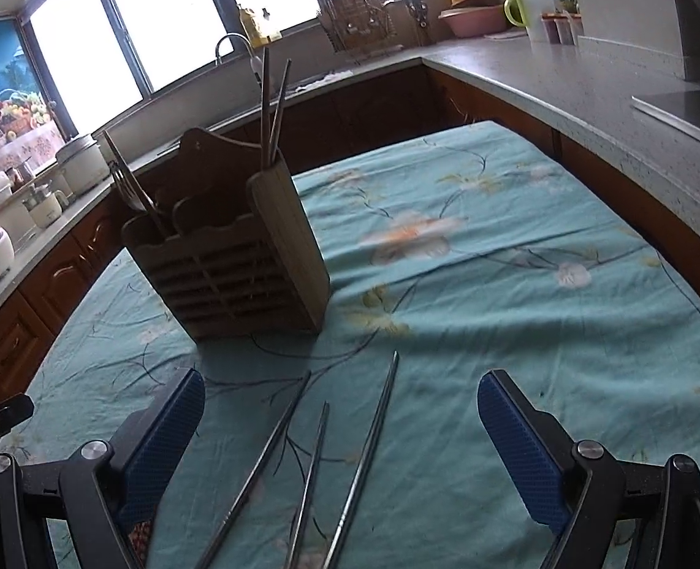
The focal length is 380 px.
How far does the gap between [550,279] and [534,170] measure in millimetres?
194

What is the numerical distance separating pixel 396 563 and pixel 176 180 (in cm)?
34.1

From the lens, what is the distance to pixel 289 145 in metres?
1.367

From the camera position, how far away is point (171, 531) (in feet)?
0.648

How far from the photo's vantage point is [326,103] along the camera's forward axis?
1.270 metres

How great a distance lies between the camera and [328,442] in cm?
22.9

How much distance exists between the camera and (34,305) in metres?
0.936

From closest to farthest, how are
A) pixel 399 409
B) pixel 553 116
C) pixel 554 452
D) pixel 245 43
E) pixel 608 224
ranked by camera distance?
1. pixel 554 452
2. pixel 399 409
3. pixel 608 224
4. pixel 553 116
5. pixel 245 43

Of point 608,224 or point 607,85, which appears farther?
point 607,85

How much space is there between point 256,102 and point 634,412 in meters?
1.994

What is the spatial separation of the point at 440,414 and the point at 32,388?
55.9 centimetres

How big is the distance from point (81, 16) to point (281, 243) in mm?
2511

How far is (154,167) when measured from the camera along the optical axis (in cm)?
137.6

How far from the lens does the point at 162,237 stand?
1.040 ft

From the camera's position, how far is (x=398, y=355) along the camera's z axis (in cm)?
26.7

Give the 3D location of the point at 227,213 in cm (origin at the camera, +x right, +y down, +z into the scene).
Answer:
(-10.5, -6.1, 31.1)

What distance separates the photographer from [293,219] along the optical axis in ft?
0.977

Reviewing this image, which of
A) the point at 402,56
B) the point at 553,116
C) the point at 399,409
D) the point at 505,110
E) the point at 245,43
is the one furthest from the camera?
the point at 245,43

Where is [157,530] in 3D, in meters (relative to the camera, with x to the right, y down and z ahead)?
(-0.133, 0.176, 0.200)

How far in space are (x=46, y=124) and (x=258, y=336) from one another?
97.62 inches

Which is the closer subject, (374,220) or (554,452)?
(554,452)

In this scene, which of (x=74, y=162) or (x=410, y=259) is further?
(x=74, y=162)

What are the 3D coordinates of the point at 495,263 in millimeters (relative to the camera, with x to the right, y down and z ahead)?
(123, -17, 303)
